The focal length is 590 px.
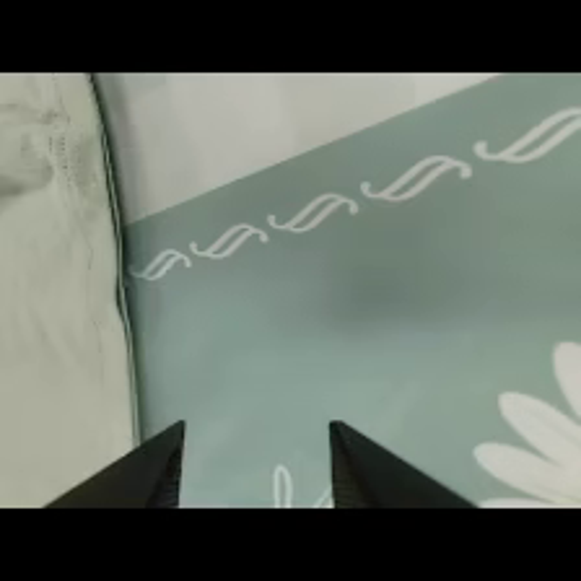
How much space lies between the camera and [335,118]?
0.633 feet

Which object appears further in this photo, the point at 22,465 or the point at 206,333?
the point at 22,465

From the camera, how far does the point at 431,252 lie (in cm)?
18.9

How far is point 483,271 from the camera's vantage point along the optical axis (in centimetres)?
18.3

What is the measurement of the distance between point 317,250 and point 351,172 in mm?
29

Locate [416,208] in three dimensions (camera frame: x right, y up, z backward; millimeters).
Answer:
(52, 36, -188)

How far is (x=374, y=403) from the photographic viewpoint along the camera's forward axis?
21.5 centimetres

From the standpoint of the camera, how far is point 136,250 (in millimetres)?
253

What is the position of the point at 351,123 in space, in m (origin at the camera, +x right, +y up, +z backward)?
(0.032, 0.064, -0.191)

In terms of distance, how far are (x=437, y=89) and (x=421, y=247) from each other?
4.7 centimetres

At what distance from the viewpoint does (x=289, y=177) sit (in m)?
0.207

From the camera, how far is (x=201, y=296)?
243mm

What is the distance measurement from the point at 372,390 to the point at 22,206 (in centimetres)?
18.3

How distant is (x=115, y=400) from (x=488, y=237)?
186 millimetres

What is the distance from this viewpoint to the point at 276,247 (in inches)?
8.58

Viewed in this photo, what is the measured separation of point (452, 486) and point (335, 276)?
0.083 meters

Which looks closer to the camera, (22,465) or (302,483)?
(302,483)

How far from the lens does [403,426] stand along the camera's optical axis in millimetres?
212

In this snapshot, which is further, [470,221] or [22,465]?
[22,465]

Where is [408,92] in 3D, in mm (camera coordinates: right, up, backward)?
(47, 69, -179)

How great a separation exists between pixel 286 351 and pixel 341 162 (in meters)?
0.074
